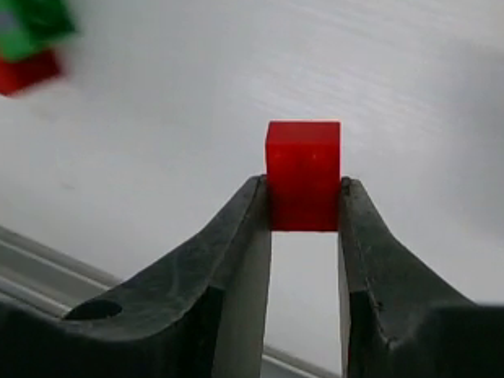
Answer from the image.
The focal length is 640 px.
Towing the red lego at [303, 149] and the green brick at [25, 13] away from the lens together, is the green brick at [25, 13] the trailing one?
no

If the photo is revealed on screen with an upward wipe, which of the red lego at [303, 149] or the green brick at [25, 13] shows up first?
the red lego

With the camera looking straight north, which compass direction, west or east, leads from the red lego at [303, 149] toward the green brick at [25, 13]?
west

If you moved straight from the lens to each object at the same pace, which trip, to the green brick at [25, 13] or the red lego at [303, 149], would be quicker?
the red lego

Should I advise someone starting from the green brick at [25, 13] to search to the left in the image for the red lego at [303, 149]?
no

